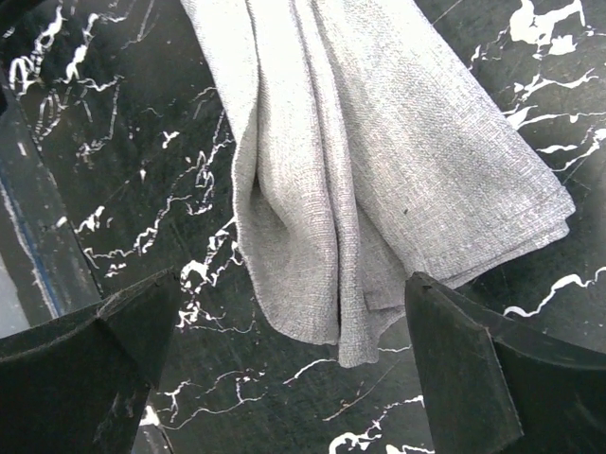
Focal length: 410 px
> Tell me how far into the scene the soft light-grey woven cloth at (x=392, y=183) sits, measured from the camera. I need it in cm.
about 17.0 cm
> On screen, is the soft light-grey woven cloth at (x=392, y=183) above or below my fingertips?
above
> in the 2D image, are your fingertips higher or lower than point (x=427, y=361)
higher
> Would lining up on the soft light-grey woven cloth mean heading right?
yes
